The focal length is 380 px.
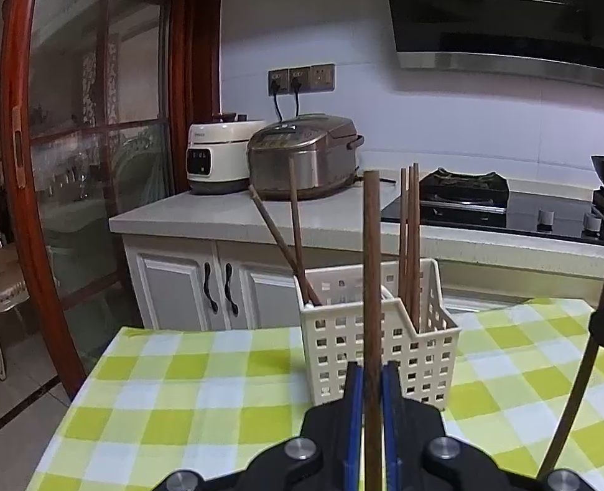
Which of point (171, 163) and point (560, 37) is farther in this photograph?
point (171, 163)

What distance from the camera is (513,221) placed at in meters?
0.703

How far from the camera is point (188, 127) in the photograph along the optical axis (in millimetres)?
1444

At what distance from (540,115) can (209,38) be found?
1.235 meters

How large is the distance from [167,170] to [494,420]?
56.30 inches

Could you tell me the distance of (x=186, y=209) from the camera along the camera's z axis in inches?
40.34

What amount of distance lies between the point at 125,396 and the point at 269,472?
444 mm

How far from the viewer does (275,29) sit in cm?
126.0

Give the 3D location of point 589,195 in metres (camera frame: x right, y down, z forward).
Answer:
(0.852, -0.176, 0.917)

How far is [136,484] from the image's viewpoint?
29.6cm

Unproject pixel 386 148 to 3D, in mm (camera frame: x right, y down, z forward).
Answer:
(269, -323, 1218)

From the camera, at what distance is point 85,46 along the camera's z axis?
98.5 cm

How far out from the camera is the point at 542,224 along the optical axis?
0.661m

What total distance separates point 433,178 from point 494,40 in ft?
1.503

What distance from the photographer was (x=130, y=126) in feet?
4.120

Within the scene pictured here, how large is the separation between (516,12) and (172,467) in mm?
1155

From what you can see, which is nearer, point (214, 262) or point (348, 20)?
point (214, 262)

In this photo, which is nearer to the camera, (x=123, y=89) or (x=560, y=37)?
(x=560, y=37)

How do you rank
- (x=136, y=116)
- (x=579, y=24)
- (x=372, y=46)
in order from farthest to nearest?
(x=136, y=116), (x=372, y=46), (x=579, y=24)

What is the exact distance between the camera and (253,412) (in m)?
0.396

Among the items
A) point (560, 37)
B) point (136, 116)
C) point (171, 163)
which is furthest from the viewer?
point (171, 163)

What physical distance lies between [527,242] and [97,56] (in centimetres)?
134.3

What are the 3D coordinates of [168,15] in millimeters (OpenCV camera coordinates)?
(-563, -897, 1254)
